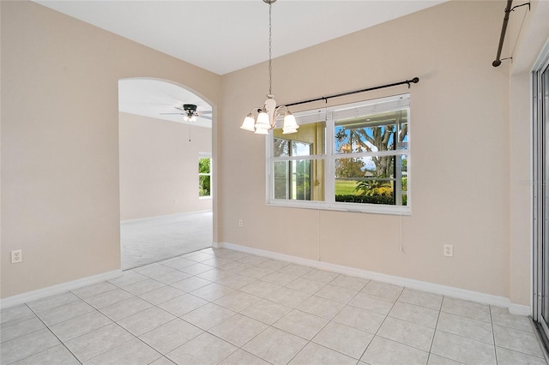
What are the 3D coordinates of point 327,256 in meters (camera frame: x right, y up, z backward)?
(0.69, -0.97, -3.47)

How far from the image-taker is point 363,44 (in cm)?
317

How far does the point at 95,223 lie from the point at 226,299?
1.84 metres

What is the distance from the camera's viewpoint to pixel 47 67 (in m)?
2.76

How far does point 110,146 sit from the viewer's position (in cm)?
327

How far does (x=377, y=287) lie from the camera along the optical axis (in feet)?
9.56

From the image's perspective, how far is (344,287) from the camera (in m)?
2.93

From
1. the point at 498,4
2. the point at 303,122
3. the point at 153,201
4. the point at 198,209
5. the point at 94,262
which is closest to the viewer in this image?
the point at 498,4

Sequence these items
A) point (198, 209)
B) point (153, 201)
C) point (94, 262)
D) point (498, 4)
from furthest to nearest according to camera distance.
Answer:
1. point (198, 209)
2. point (153, 201)
3. point (94, 262)
4. point (498, 4)

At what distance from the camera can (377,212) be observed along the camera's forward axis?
314 centimetres

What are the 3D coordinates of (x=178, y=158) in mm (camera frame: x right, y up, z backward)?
(-2989, 764, -8266)

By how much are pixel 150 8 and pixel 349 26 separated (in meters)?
2.20

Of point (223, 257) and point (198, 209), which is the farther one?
point (198, 209)

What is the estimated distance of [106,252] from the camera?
3232mm

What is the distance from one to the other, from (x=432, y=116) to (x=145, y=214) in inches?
283

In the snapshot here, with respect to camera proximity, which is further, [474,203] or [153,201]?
[153,201]

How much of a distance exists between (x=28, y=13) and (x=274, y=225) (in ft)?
12.0

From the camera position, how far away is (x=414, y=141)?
2.87m

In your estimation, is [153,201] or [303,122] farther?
[153,201]

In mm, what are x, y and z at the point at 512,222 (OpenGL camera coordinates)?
(2098, -352, -2332)

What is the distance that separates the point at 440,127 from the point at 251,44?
2516 mm

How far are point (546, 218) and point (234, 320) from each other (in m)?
2.65

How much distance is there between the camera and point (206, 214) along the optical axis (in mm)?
8672
